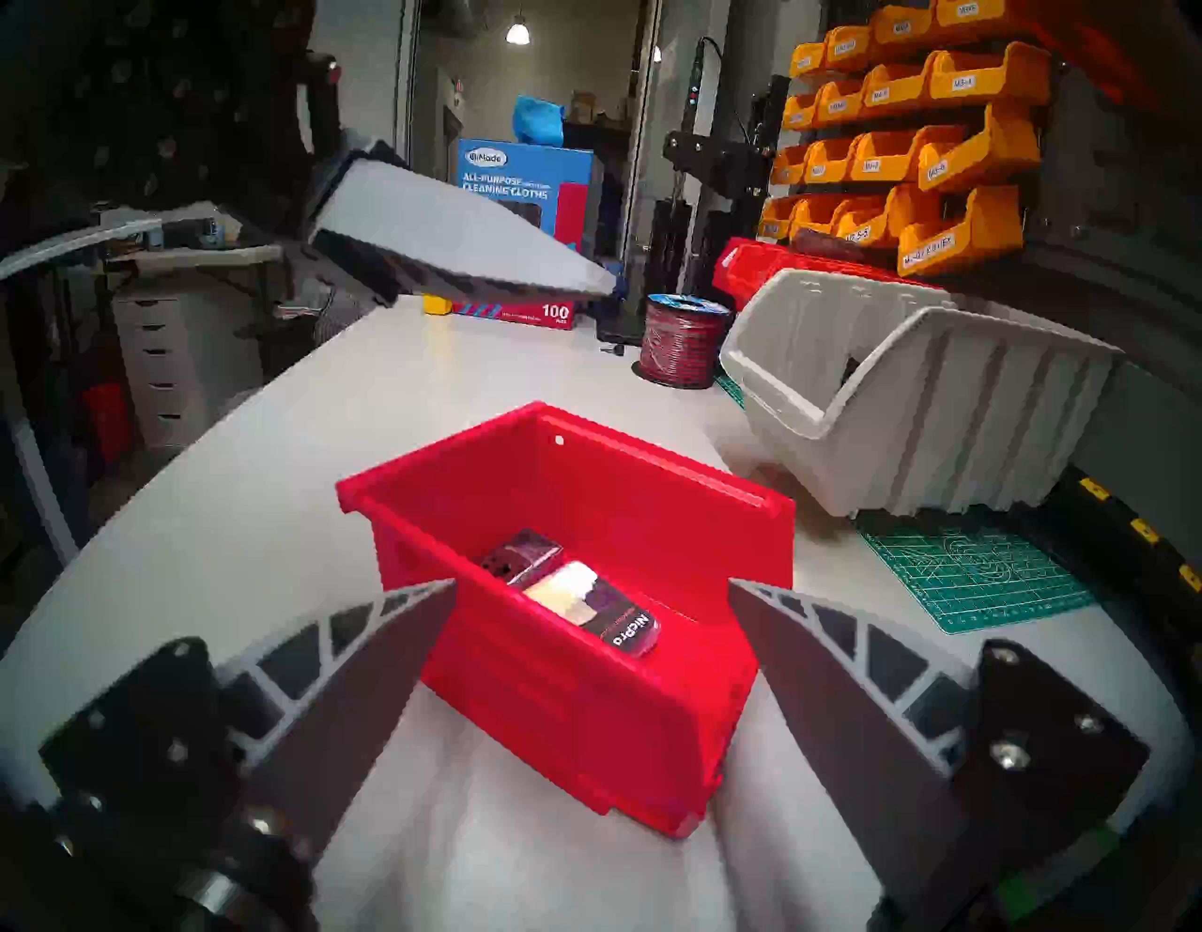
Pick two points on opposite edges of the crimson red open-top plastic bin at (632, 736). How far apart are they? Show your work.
Physical span ~ 12.7 cm
Edges: (490, 734), (606, 428)
Span in pixels = sqrt((606 - 490)**2 + (734 - 428)**2) = 327 px
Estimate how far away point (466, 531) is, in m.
0.191
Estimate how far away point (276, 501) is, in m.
0.247
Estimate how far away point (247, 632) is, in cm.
17.0
